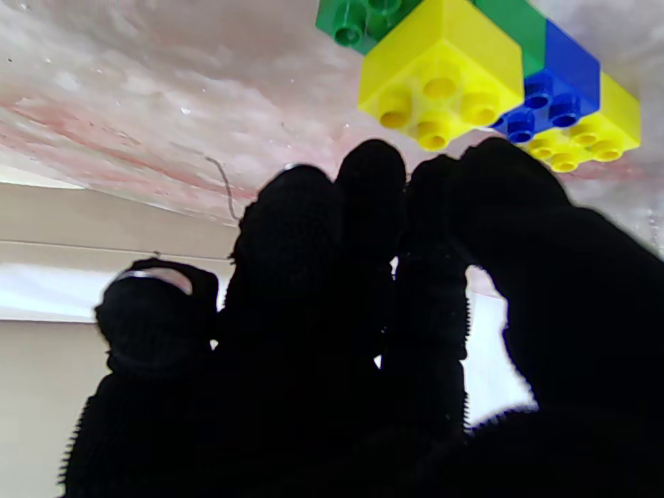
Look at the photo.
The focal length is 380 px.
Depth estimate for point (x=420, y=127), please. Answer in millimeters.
The depth is 119mm.
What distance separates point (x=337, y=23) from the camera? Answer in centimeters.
About 10.8cm.
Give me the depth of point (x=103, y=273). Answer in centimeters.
Looks like 40.0cm.
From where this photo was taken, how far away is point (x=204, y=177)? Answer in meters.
It's roughly 0.323m from the lens.
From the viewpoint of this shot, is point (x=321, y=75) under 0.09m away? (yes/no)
no
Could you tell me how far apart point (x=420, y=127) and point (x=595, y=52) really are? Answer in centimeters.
Close to 7.4cm.
